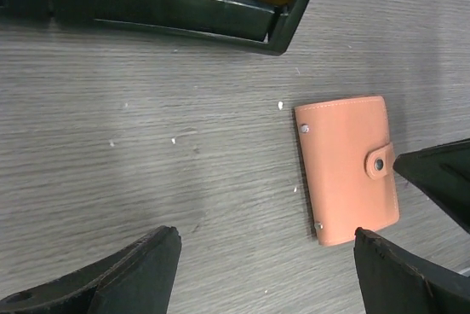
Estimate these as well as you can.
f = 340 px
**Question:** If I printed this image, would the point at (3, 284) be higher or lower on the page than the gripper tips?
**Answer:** lower

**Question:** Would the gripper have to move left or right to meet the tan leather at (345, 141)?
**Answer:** right

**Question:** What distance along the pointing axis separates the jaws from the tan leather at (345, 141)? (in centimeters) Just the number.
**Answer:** 10.7

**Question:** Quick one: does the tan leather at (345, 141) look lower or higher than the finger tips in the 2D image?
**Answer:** higher

